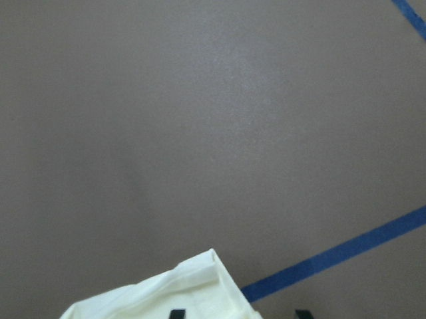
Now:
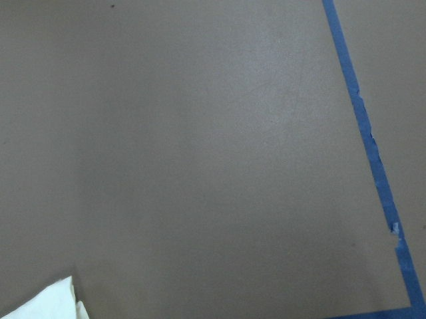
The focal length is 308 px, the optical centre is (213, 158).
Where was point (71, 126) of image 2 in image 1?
[91, 84]
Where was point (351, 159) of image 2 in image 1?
[406, 42]
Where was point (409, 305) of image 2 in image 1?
out of view
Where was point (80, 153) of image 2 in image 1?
[110, 108]
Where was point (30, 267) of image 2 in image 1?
[86, 245]
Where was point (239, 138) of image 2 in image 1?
[284, 50]
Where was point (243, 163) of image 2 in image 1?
[298, 73]
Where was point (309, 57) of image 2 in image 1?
out of view
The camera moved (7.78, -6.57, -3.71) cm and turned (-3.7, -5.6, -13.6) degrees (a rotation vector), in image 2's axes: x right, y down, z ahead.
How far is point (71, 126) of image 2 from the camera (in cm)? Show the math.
Match in image 1: (91, 84)
Lens distortion: small
With the camera's turn undone = (91, 84) rotated by (3.7, 5.6, 13.6) degrees = (145, 42)
Shift in y = 42 - 126 = -84 px
Pixels from centre = 42 - 158 = -116 px
Depth = (focal length * move down - pixels from centre * move ahead) / shift = (308 * (-6.57) - (-116) * (-3.71)) / (-84) = (-2023.56 - 430.36) / (-84) = -2453.92 / (-84) = 29.2 cm
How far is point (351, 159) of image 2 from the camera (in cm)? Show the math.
Match in image 1: (406, 42)
Lens distortion: small
With the camera's turn undone = (406, 42) rotated by (3.7, 5.6, 13.6) degrees = (483, 67)
Shift in x = 483 - 351 = 132 px
Pixels from centre = 483 - 213 = 270 px
Depth = (focal length * move right - pixels from centre * move ahead) / shift = (308 * 7.78 - 270 * (-3.71)) / 132 = (2396.24 - (-1001.7)) / 132 = 3397.94 / 132 = 25.7 cm
